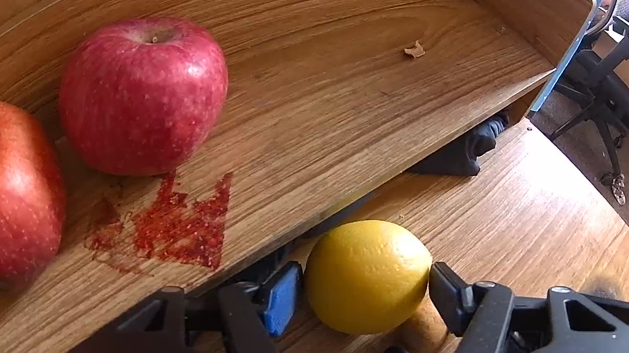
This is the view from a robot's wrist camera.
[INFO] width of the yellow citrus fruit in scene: 0.05 meters
